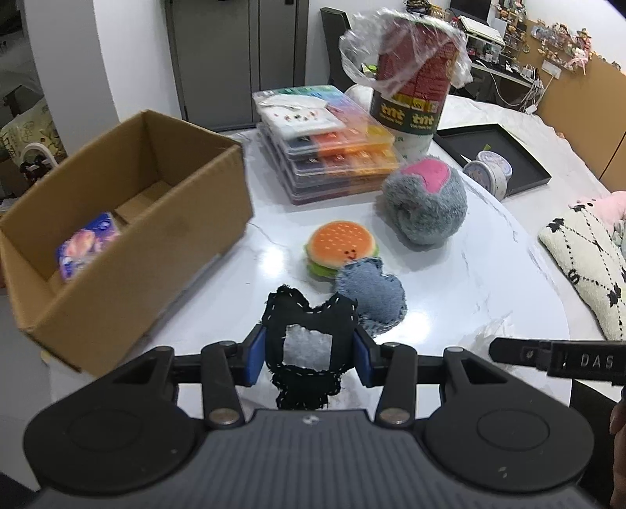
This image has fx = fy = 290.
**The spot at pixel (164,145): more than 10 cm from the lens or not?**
yes

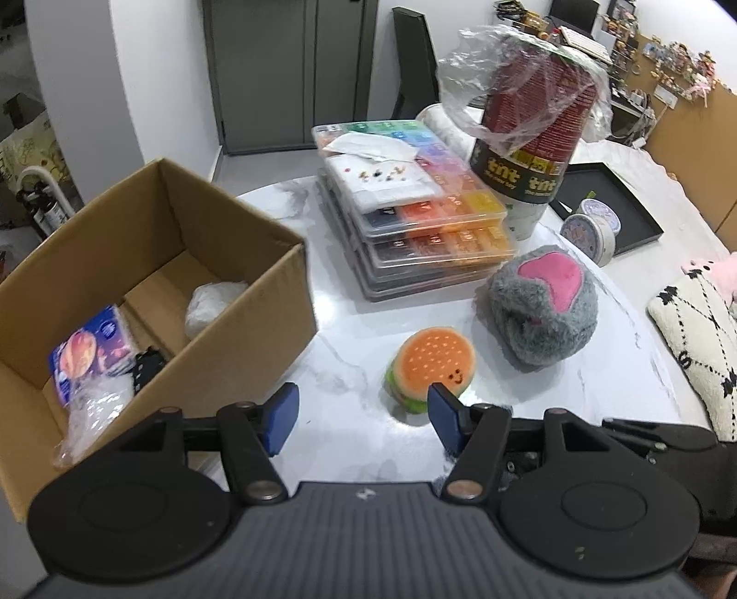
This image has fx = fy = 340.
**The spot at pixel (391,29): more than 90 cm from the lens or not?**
yes

